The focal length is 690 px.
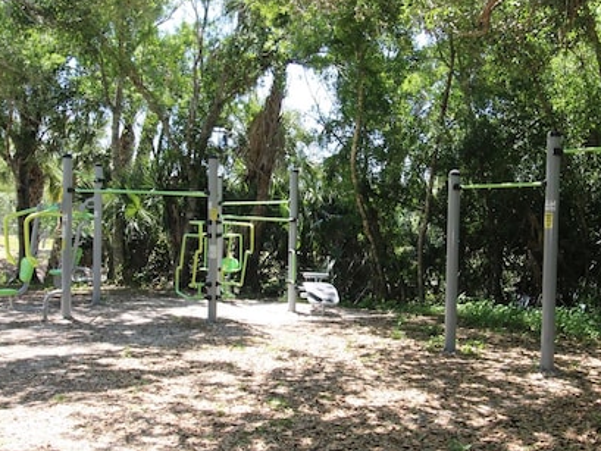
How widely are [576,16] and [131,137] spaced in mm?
10243

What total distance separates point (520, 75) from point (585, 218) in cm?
191

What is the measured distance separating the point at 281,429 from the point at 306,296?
17.8 ft

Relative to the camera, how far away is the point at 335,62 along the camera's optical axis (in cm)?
1001

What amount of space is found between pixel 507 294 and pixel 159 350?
5.21 meters

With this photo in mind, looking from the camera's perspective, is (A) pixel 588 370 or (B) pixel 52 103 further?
(B) pixel 52 103

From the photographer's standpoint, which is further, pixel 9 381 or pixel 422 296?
pixel 422 296

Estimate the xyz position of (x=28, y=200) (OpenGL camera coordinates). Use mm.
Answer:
(-5476, 495, -14353)

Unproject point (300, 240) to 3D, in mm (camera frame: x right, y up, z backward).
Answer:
(5, -247, -11488)

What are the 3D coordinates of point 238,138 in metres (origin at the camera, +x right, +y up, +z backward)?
(-1.14, 1.61, -13.08)

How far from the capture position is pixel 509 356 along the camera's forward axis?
19.0 feet

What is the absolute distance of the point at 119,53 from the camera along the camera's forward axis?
11.2m

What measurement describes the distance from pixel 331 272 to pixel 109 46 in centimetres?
494

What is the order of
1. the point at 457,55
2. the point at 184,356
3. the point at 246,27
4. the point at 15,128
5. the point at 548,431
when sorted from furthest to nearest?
the point at 15,128, the point at 246,27, the point at 457,55, the point at 184,356, the point at 548,431

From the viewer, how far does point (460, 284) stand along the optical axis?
966cm

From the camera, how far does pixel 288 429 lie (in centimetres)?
367

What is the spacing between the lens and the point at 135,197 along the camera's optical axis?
11.7 metres

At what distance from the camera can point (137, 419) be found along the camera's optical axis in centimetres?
385

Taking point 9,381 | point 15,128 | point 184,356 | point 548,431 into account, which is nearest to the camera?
point 548,431

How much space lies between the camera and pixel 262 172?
39.5 ft

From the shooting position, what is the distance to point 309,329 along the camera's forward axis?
735 centimetres

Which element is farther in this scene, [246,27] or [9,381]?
[246,27]

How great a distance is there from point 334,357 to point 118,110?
872cm
